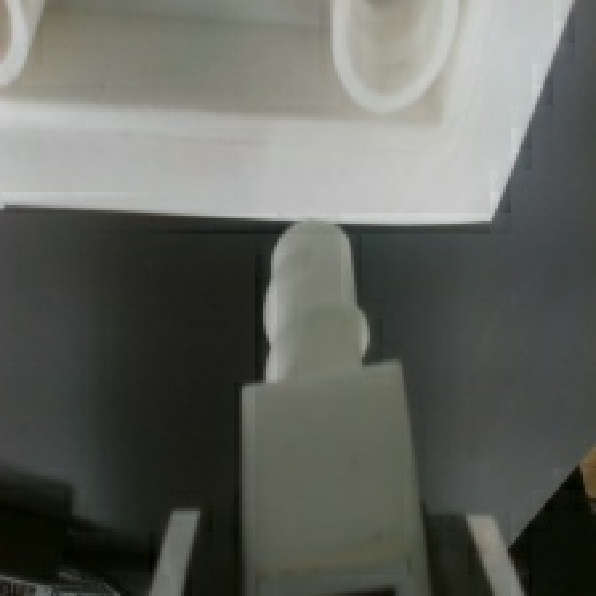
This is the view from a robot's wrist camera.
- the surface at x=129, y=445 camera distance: 30.6 cm
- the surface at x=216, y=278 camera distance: 21.3 cm
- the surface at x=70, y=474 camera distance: 33.0 cm
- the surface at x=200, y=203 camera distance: 14.4 cm
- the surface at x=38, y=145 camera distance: 13.1 cm
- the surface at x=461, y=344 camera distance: 24.2 cm
